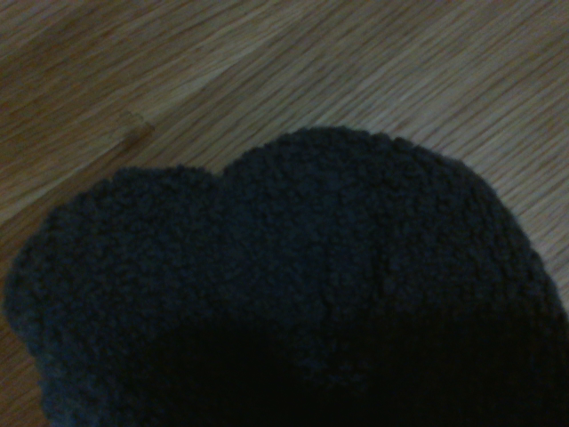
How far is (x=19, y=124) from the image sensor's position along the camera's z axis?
178mm

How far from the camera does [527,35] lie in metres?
0.17

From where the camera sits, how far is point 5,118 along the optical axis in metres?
0.18

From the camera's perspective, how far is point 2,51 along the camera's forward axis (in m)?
0.18

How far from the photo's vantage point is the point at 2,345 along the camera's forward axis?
6.63 inches

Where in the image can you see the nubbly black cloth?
(294, 294)

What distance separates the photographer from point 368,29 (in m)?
0.18

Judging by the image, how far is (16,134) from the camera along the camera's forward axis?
177 millimetres
